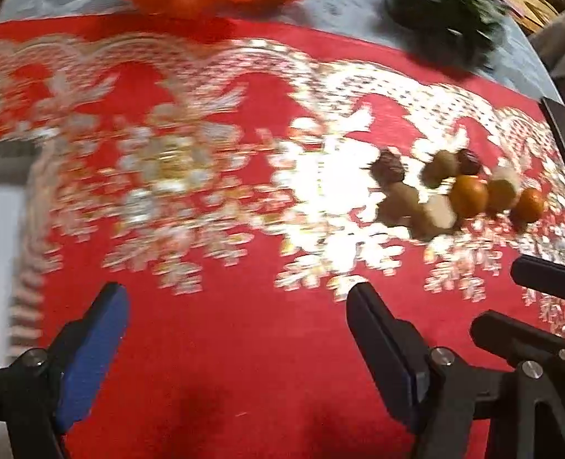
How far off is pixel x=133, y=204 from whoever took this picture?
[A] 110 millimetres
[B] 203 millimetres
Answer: [B]
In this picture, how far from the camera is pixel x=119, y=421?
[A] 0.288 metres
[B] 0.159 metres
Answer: [B]
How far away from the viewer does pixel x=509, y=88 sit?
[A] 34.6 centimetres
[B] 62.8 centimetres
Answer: [A]
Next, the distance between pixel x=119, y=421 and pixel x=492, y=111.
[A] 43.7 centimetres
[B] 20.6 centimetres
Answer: [A]
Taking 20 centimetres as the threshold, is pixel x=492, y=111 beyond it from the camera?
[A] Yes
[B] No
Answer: [A]
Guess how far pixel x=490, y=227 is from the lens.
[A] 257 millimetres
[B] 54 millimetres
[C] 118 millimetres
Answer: [A]
